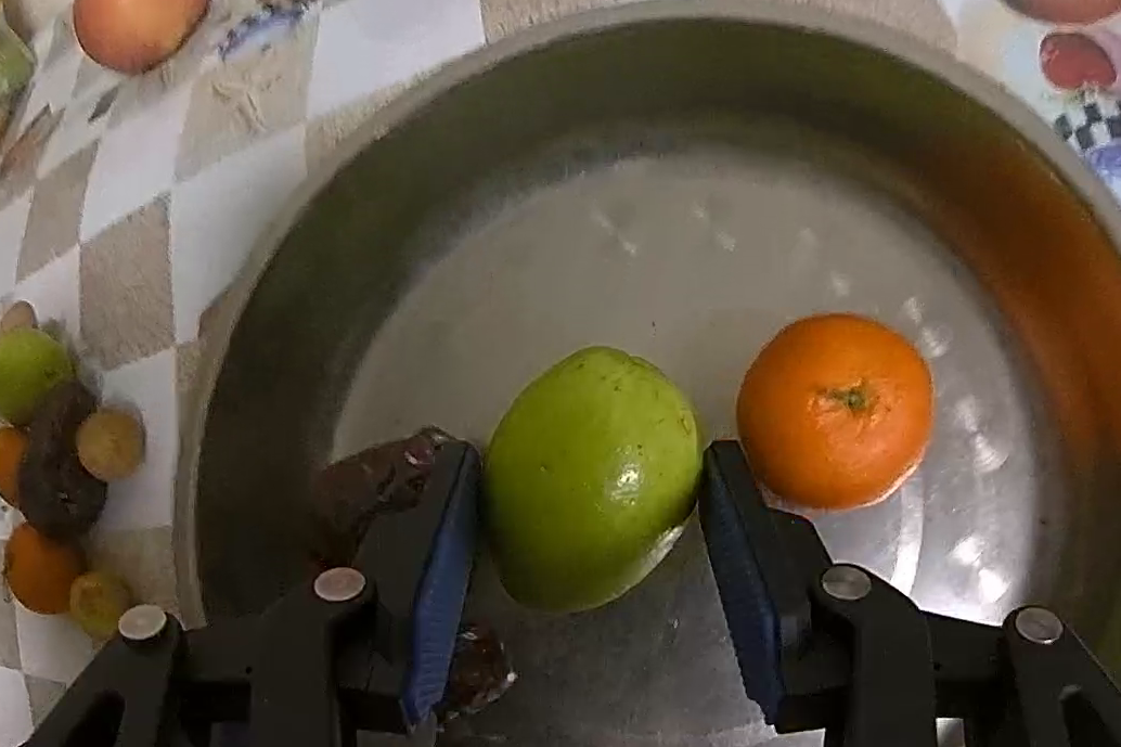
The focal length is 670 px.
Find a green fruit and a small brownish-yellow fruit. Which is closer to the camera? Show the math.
Green fruit: at (595, 451), depth ≈ 10.5 cm
Small brownish-yellow fruit: at (107, 441), depth ≈ 16.6 cm
Compare the depths: 10.5 < 16.6
Answer: green fruit
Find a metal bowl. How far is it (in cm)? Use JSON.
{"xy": [661, 182], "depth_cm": 16.2}
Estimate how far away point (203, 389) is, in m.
0.144
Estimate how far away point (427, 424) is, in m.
0.159
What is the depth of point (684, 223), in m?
0.158
